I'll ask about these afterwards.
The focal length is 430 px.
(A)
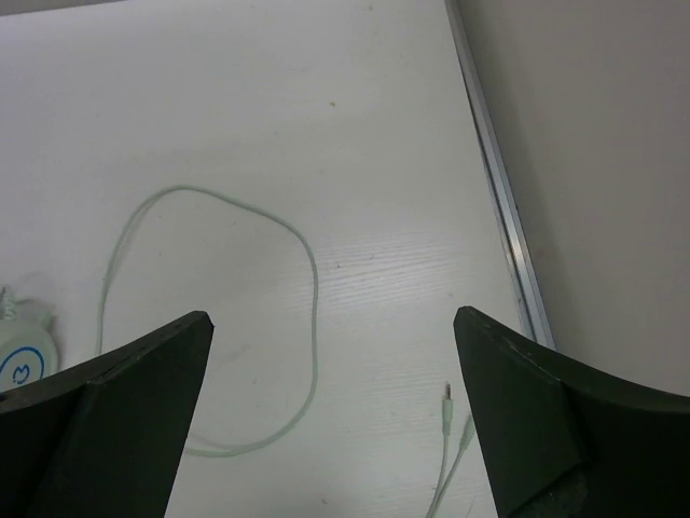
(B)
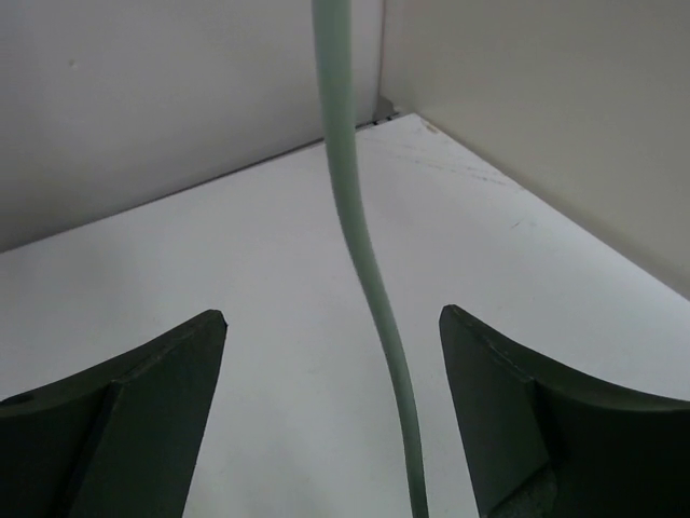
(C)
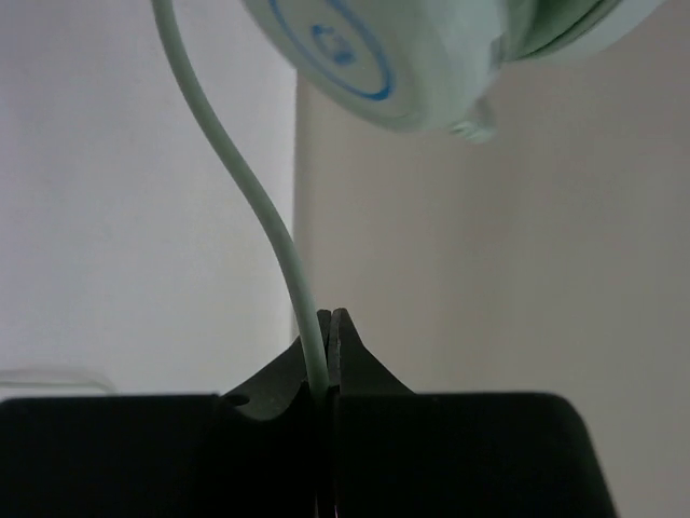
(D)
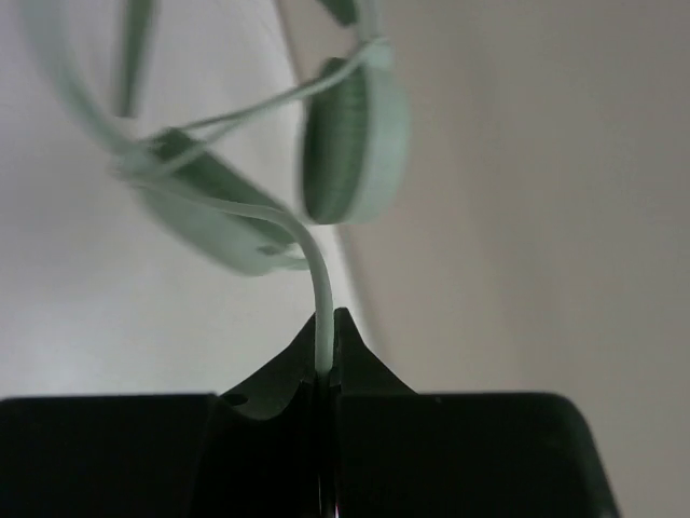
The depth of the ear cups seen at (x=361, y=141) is 24 centimetres.
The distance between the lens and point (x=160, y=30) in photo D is 50 centimetres.
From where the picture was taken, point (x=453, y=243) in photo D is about 57 centimetres away.
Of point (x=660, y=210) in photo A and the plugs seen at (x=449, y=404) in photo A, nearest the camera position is point (x=660, y=210) in photo A.
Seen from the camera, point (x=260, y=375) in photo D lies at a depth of 9 centimetres.
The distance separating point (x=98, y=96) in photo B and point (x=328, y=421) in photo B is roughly 49 centimetres.
